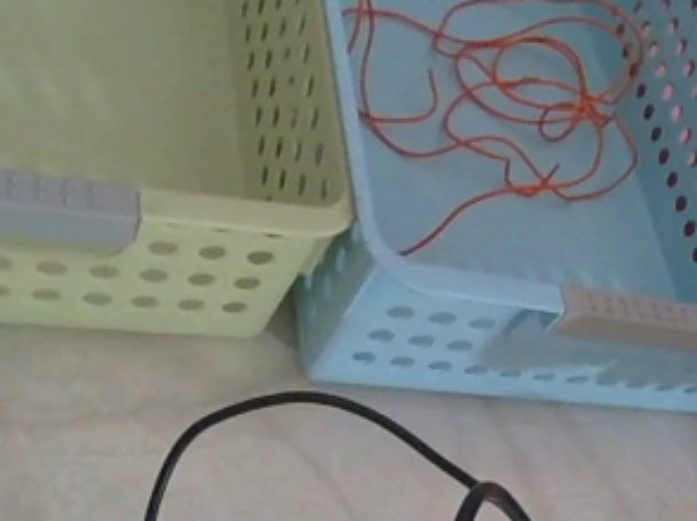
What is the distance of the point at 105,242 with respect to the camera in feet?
0.827

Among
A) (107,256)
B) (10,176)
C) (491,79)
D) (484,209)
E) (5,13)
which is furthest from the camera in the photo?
(491,79)

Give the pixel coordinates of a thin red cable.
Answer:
[494, 93]

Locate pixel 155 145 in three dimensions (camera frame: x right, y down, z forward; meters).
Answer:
(-0.072, -0.042, 0.370)

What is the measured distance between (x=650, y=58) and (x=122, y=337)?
1.016ft

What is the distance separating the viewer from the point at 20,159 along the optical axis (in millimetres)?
344

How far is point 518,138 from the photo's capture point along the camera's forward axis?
0.452 metres

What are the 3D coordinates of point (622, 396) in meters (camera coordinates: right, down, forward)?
(0.111, 0.055, 0.365)

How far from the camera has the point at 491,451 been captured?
1.127 ft

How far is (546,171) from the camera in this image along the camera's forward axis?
1.462 feet

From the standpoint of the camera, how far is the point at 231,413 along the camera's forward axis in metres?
0.314

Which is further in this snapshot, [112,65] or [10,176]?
[112,65]

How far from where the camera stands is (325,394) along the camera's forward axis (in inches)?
13.00

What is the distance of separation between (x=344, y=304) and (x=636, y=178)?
0.237m

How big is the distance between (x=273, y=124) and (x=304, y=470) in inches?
5.02

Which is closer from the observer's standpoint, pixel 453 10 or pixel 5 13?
pixel 5 13

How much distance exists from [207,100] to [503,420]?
175 millimetres

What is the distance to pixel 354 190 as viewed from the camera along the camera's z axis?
10.85 inches
